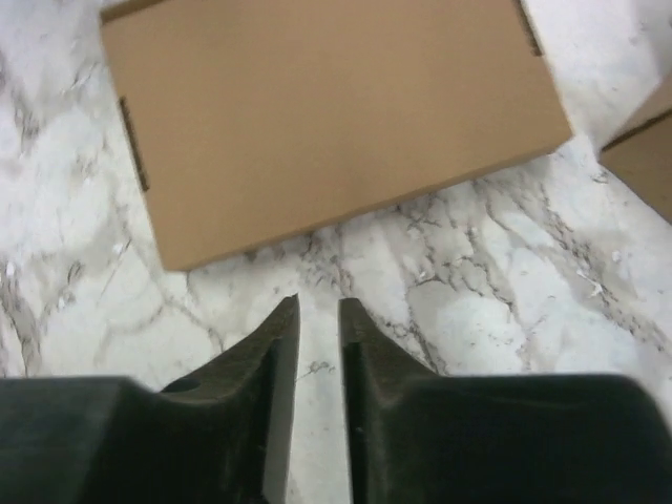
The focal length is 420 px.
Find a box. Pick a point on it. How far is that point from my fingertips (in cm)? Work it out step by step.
Where the fingertips would meet: at (319, 304), depth ≈ 14.9 cm
Box: at (284, 118), depth ≈ 19.5 cm
Forward = object depth - fingertip depth = 19.5 - 14.9 = 4.6 cm
Right of the fingertips ≈ -1.9 cm
Down from the fingertips ≈ -8.2 cm
Distance = sqrt(forward^2 + right^2 + down^2) = sqrt(4.6^2 + (-1.9)^2 + (-8.2)^2) = 9.6 cm
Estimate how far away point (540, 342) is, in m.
0.211
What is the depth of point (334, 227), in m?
0.223
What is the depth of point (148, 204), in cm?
19.9
